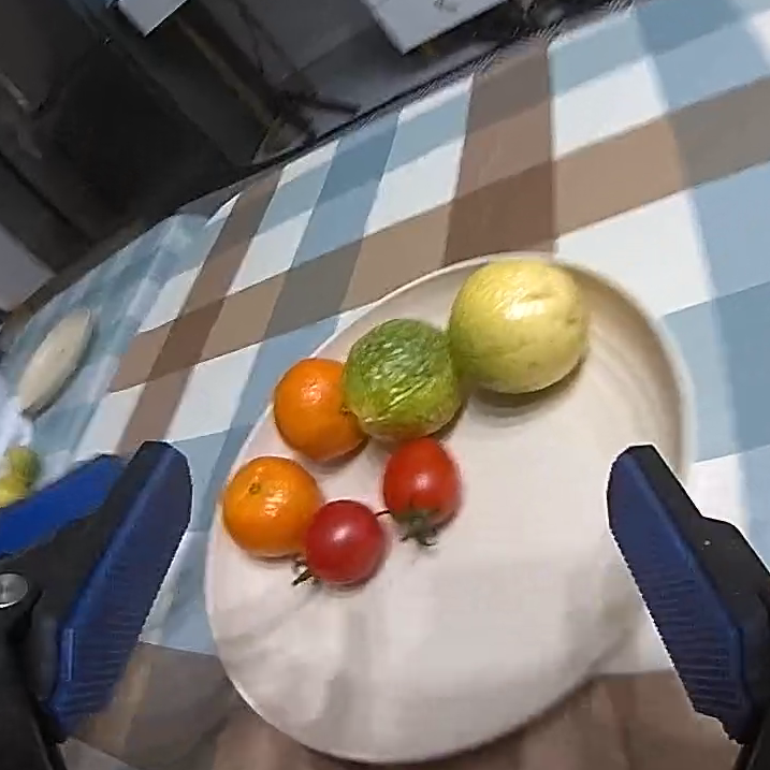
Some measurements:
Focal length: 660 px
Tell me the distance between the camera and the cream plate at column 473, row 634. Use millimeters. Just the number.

191

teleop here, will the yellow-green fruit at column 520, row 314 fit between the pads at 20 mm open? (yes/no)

No.

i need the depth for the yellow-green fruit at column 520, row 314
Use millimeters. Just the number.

216

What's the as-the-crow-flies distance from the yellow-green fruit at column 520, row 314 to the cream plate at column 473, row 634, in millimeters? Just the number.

107

